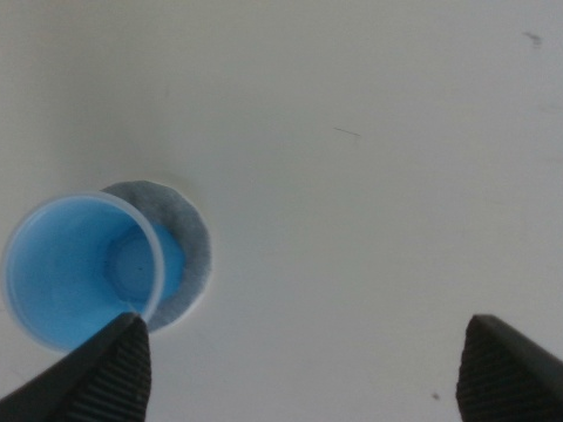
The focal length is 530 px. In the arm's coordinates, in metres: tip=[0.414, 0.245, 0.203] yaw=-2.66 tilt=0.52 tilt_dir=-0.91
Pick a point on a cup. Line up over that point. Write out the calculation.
Cup: pixel (94, 261)
Going straight down, the gripper lands at: (319, 323)
Gap right in the picture ≈ -0.123 m
Gap up in the picture ≈ 0.034 m
Picture right, in the arm's axes = (cos(yaw), sin(yaw)) = (cos(-2.66), sin(-2.66)) = (-0.886, -0.463)
Picture up, in the arm's axes = (-sin(yaw), cos(yaw)) = (0.463, -0.886)
Move = gap right * picture right + gap up * picture up = -0.123 * (-0.886, -0.463) + 0.034 * (0.463, -0.886) = (0.125, 0.027) m
New position = tip + move = (0.414, 0.245) + (0.125, 0.027) = (0.539, 0.272) m
Length of the move = sqrt(0.125^2 + 0.027^2) = 0.128 m
Lined up to begin with (within 0.02 m)? 0.128 >= 0.02, so no
